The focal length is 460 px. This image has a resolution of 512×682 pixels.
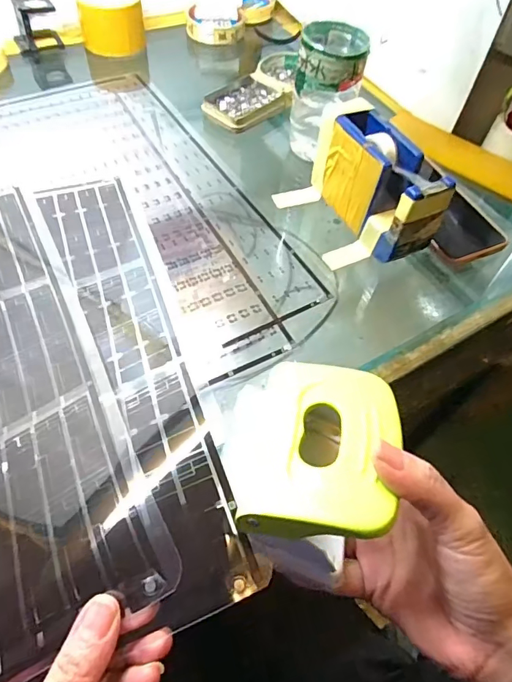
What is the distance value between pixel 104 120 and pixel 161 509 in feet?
1.478

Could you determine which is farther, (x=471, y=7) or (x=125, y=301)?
(x=471, y=7)

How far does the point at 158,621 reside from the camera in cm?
20.9

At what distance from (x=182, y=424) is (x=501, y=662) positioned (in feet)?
0.631

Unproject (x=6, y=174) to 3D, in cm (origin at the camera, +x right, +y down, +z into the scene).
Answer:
(-24.3, -16.2, 44.9)

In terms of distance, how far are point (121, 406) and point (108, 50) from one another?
0.544 metres

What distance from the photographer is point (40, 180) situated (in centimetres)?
44.7

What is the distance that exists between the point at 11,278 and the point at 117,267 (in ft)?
0.280

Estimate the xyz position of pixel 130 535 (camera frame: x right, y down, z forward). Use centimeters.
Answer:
(-6.1, 9.5, 22.4)

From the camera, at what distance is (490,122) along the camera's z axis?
1.780ft

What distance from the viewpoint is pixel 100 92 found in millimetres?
542

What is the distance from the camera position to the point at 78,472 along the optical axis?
25.0cm

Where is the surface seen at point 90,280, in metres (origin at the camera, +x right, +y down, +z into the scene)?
(-0.133, -0.049, 0.373)

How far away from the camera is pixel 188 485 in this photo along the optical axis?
23.4 centimetres

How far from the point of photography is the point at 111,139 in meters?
0.493

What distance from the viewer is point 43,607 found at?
0.211 metres

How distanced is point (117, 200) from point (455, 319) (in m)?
0.327

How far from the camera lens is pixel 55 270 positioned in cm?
38.1

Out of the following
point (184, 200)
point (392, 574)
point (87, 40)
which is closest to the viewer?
point (392, 574)

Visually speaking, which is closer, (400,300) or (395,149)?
(395,149)

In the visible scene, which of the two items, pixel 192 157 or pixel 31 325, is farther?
pixel 192 157

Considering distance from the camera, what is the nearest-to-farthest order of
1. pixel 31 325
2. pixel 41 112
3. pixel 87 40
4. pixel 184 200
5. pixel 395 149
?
pixel 31 325 → pixel 395 149 → pixel 184 200 → pixel 41 112 → pixel 87 40

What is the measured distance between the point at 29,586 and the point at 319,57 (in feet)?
1.492
